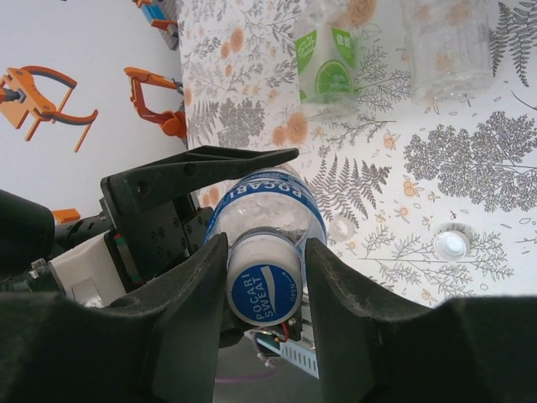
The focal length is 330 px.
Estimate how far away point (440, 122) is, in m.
0.332
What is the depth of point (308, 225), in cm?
15.5
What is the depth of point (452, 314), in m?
0.034
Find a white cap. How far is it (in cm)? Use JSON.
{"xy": [263, 293], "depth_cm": 12.1}
